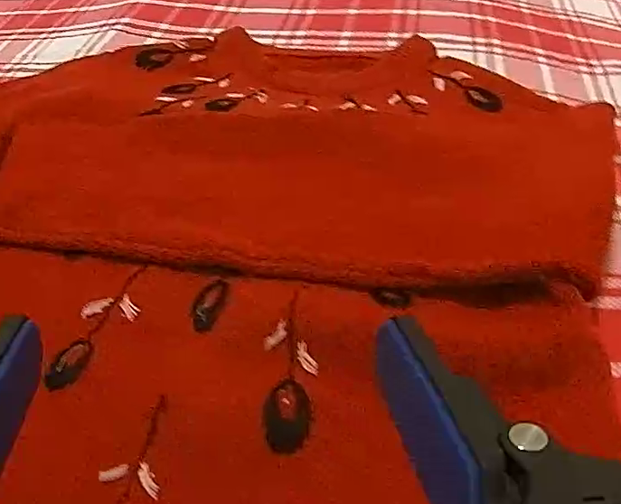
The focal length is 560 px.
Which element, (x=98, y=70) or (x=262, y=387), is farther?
(x=98, y=70)

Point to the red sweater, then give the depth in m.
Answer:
(292, 187), 0.283 m

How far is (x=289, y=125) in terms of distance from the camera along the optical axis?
307 mm

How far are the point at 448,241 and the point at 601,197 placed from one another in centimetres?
9.2

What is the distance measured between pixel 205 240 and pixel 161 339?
0.056 m

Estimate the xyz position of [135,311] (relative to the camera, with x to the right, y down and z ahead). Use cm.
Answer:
(-7.6, 2.7, 23.5)

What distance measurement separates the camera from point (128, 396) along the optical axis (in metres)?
0.209

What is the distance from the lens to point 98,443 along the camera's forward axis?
195 mm

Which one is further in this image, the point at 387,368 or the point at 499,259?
the point at 499,259

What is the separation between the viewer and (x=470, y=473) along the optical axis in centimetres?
7.5

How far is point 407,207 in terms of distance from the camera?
0.268m

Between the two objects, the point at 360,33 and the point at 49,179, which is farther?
the point at 360,33

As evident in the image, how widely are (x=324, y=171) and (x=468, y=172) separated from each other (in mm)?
77

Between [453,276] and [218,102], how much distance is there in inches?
7.41

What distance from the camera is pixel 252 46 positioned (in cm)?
38.9

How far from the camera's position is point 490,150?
0.300 meters

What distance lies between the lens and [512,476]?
7.6 centimetres

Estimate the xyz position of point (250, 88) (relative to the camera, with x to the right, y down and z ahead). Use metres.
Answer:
(-0.038, -0.108, 0.357)
